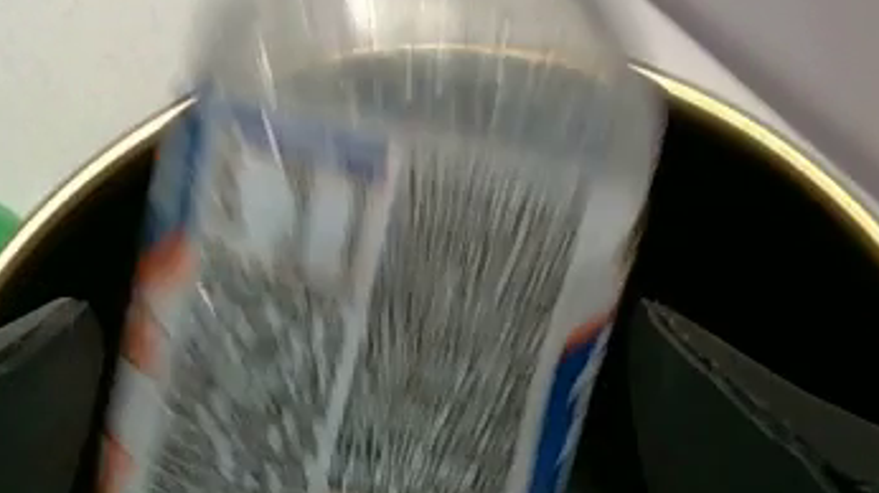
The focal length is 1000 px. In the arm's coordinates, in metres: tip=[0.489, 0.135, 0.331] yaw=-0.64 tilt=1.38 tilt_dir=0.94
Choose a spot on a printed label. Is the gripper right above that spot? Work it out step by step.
Printed label: at (344, 428)
Spot straight below the gripper: (362, 326)
Gap right in the image ≈ -0.001 m
Gap up in the image ≈ -0.019 m
Image right, in the arm's axes = (cos(yaw), sin(yaw)) = (cos(-0.64), sin(-0.64)) = (0.802, -0.597)
Image up, in the arm's axes = (-sin(yaw), cos(yaw)) = (0.597, 0.802)
Move = gap right * image right + gap up * image up = -0.001 * (0.802, -0.597) + (-0.019) * (0.597, 0.802) = (-0.012, -0.015) m
Goal = tip + move = (0.489, 0.135) + (-0.012, -0.015) = (0.477, 0.120) m
Length of the move = sqrt((-0.012)^2 + (-0.015)^2) = 0.019 m
Lined up (within 0.02 m)? 0.019 < 0.02, so yes
